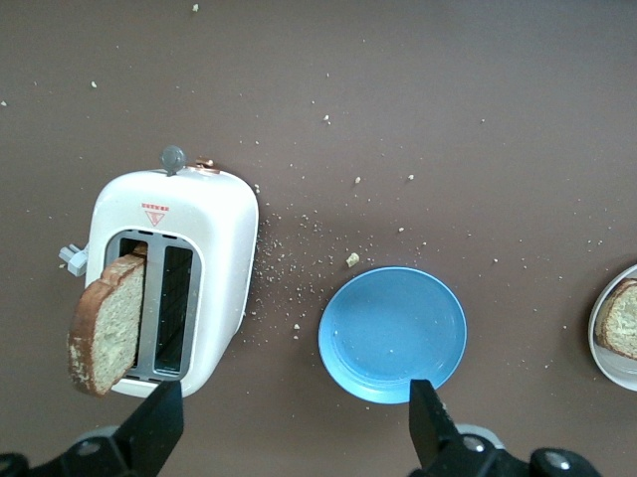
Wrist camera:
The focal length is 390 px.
Input: Up or down in my own frame, to aim at the toaster at (193, 213)? Answer in a sentence.
Output: Aiming the end effector at the toaster at (193, 213) requires, in the camera image, a move up.
Input: Right or left: which way to slide the gripper toward the toaster at (193, 213)? Answer in a sentence.
Output: To line up with the toaster at (193, 213), the gripper must shift left.
Input: Give the horizontal offset in the image from the fingertips to the bread slice at (105, 327). Answer in a sentence.
Output: The lateral shift required before the jaws line up with the bread slice at (105, 327) is 162mm left.
Input: Along the approach direction, how far is the toaster at (193, 213) past the fingertips? Answer in a sentence.
Output: Only counting the approach direction, the toaster at (193, 213) is forward of the fingertip plane by 180mm.
